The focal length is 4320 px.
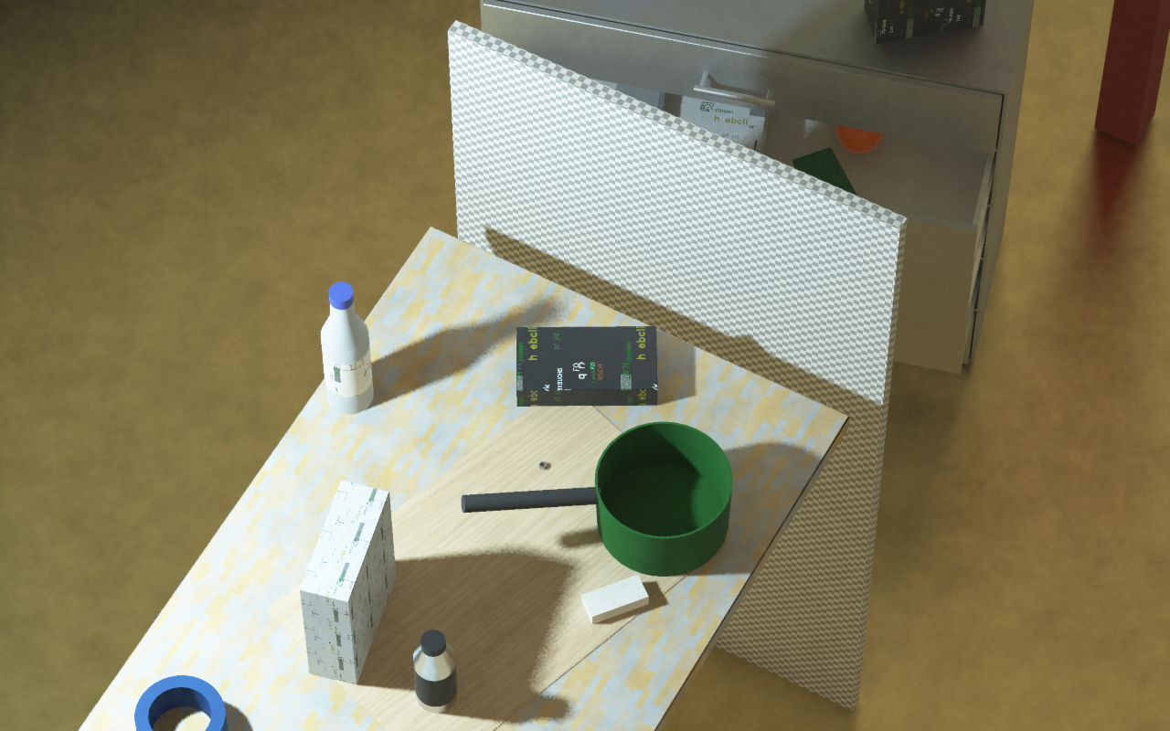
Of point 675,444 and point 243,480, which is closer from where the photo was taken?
point 675,444

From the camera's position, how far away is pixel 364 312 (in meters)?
6.648

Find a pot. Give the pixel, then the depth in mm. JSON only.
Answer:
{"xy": [647, 498], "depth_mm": 5407}

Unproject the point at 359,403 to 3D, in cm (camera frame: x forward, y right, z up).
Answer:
(546.8, -28.5, -4.8)

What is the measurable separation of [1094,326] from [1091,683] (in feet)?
2.056

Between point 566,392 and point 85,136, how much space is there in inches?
63.85

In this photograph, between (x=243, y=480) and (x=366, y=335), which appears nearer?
(x=366, y=335)

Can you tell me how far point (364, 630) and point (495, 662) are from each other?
17.2 centimetres

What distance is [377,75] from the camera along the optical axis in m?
6.900

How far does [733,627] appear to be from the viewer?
624.8 cm

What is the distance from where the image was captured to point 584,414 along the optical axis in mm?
5481

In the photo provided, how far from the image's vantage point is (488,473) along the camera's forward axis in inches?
213.87

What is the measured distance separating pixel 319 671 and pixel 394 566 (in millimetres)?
164

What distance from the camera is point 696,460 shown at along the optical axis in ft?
17.737

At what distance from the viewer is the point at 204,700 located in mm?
5215

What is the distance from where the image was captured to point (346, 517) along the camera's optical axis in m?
5.162

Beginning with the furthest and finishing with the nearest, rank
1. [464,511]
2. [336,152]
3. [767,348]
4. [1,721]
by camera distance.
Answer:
[336,152]
[1,721]
[767,348]
[464,511]

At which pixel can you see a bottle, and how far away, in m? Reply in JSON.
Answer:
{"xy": [435, 672], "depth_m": 5.165}

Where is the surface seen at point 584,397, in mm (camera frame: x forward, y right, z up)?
(5473, -1, -41)
